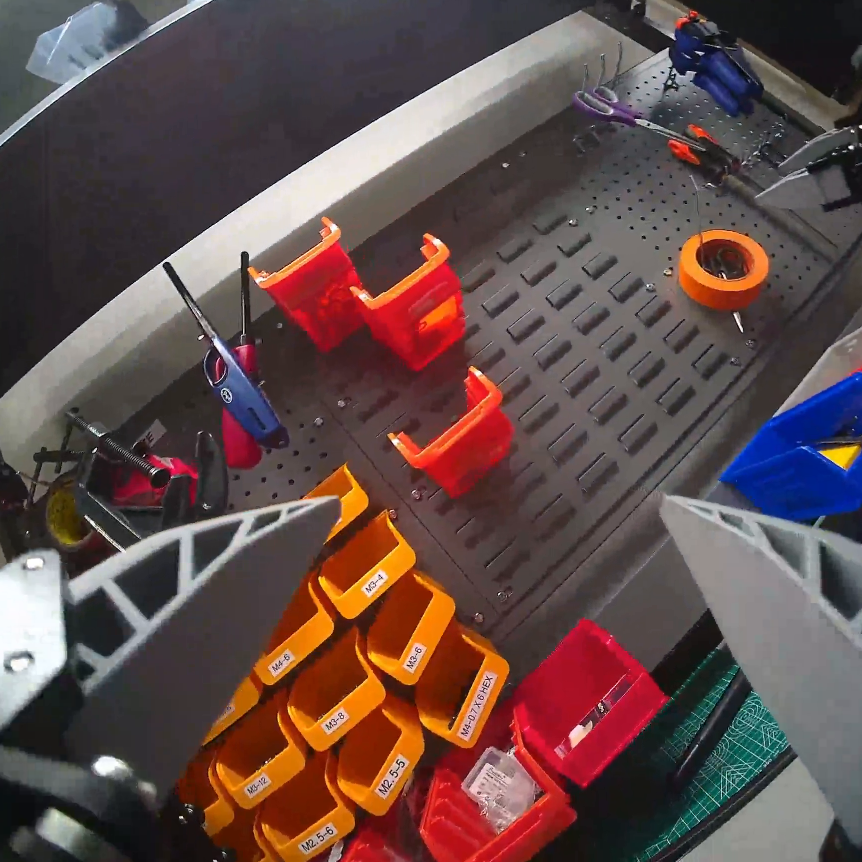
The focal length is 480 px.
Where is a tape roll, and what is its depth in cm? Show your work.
Location: (718, 293)
Edges: (680, 256), (762, 283)
Apparent size = √((762 - 680)² + (283 - 256)²) = 86 px
True size ≈ 11.1 cm
Distance from the camera = focal length × true size / apparent size = 480 × 11.1 / 86 = 62.0 cm
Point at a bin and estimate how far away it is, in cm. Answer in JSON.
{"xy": [327, 678], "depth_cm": 47.5}
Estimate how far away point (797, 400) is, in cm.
57.7
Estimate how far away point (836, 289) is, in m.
0.68
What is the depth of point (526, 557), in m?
0.55
